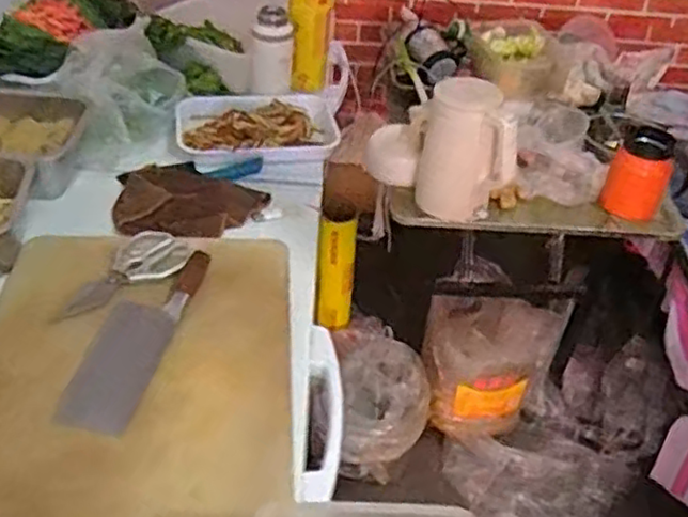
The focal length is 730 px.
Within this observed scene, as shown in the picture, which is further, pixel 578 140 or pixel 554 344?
pixel 554 344

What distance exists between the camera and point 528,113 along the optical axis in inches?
65.49

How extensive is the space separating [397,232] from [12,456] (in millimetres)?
1142

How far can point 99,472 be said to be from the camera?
32.40 inches

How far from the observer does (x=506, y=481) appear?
1.81 metres

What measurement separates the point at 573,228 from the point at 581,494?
0.77m

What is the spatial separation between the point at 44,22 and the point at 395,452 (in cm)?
120.3

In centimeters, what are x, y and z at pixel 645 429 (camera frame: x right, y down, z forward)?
(72.9, 41.4, 177.6)

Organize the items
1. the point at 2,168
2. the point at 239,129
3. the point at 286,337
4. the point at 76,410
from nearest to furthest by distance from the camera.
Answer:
the point at 76,410 → the point at 286,337 → the point at 2,168 → the point at 239,129

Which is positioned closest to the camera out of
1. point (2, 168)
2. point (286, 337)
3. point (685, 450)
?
point (286, 337)

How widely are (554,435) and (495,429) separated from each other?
15.7 centimetres

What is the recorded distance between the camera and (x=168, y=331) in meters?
1.01

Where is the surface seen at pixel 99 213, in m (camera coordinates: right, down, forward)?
(-0.429, -0.080, 1.291)

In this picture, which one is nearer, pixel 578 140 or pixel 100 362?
pixel 100 362

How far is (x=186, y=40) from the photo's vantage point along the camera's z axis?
61.88 inches

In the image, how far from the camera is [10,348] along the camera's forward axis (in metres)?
0.96

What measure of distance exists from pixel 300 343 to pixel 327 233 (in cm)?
63.1

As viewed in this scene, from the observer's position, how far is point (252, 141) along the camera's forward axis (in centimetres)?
133.5

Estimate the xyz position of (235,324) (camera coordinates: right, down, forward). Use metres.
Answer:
(-0.151, 0.092, 1.025)

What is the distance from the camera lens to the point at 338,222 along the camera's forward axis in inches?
64.45

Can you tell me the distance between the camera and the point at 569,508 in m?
1.85

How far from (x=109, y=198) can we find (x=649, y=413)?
4.392ft

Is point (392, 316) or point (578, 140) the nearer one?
point (578, 140)
